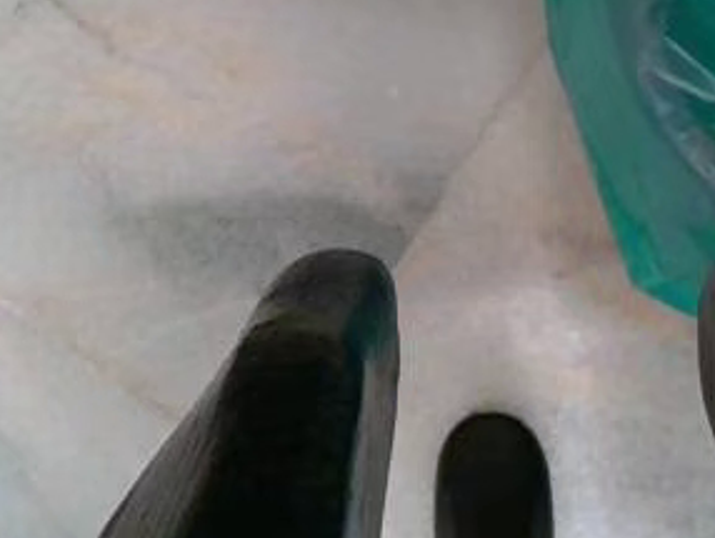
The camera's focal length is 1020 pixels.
> How much distance lies between pixel x=3, y=486 and pixel x=233, y=191, point to point in cm? No need to be exact.
I'd say 24 cm.
> What's the distance to pixel x=233, y=191 from the camera position in cm? No need to be exact.
About 67 cm.
> How much more depth does pixel x=288, y=58 have than pixel x=666, y=31 in cm? No need to be exact.
My estimate is 30 cm.
> Tell me the distance from the viewpoint to pixel x=106, y=416. (in cm) No need to be exact.
The camera is 67 cm from pixel x=106, y=416.
> Say whether pixel x=3, y=486 is located less than 30 cm from the camera that shot this.
No.
> Which lies at the greater depth: pixel x=696, y=201 or pixel x=68, y=431?
It would be pixel x=68, y=431.
> how far between pixel x=288, y=58 and pixel x=666, y=31
(in cm) No need to be exact.
Around 35 cm.
> What distance separates pixel x=696, y=201 from pixel x=68, y=431 in cm? No need to be exact.
About 45 cm apart.
